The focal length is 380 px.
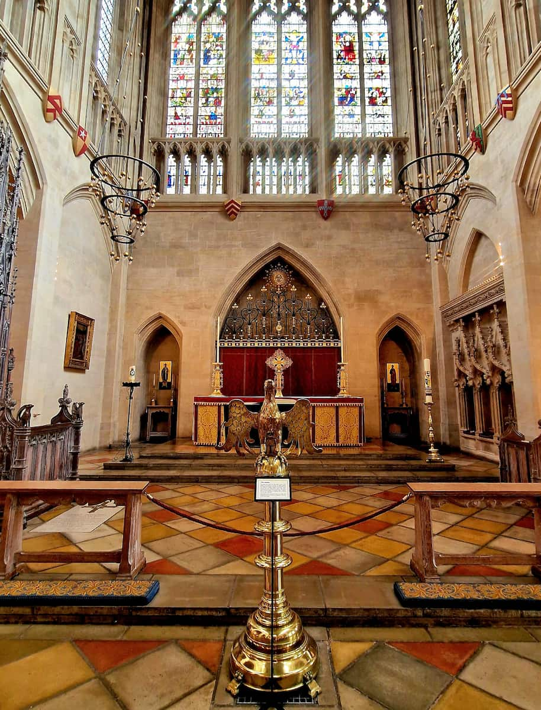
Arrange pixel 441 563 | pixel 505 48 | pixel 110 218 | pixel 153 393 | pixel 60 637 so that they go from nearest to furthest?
pixel 60 637 < pixel 441 563 < pixel 505 48 < pixel 110 218 < pixel 153 393

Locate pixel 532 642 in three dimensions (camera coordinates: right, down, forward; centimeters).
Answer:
(139, 152, 200)

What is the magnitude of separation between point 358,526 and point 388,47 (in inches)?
507

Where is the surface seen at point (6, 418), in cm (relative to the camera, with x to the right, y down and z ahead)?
(-266, 64, 380)

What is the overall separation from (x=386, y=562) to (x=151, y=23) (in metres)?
13.9

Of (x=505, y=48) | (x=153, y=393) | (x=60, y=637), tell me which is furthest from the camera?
(x=153, y=393)

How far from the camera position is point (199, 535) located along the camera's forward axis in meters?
3.39

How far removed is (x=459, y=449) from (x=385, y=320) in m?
3.34

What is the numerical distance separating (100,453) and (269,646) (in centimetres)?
691

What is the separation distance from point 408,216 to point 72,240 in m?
7.77

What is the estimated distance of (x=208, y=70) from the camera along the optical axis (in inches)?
424

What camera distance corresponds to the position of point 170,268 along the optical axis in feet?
31.0

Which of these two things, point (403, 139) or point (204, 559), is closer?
point (204, 559)

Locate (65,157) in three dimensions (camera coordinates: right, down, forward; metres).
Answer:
(-3.56, -3.42, 6.54)

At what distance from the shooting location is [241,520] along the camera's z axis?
373 centimetres

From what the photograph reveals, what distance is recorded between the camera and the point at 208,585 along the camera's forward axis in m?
2.43

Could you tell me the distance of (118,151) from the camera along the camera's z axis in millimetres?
8953

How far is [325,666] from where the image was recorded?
5.89ft

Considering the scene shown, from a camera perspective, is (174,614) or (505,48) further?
(505,48)

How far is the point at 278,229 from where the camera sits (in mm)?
9680

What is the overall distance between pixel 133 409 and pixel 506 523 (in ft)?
25.4

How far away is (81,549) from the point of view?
3.00 meters
